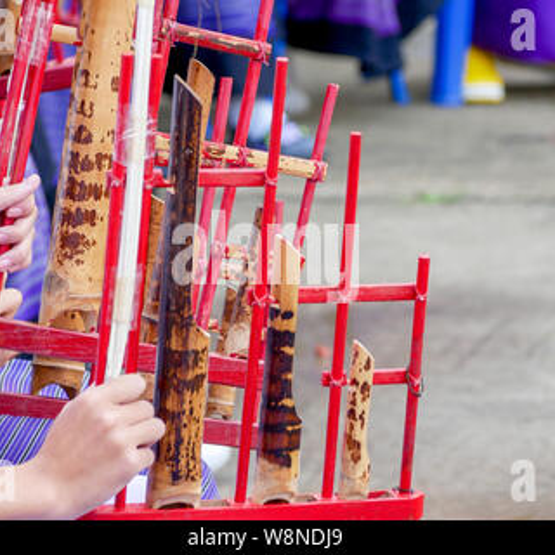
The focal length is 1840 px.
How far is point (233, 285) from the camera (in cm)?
171.8
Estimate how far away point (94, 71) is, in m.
1.548
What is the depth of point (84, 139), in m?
1.548
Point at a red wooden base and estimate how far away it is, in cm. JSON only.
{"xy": [285, 510], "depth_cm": 149.3}
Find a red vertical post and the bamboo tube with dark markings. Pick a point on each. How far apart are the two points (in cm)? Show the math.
Red vertical post: pixel (262, 287), depth ≈ 148.8 cm
Bamboo tube with dark markings: pixel (181, 326), depth ≈ 143.3 cm
Offset across the image ≈ 7.1 cm
Depth offset = 148.8 - 143.3 = 5.5 cm
Distance = √(offset across the image² + depth offset²) = √(7.1² + 5.5²) = 9.0 cm
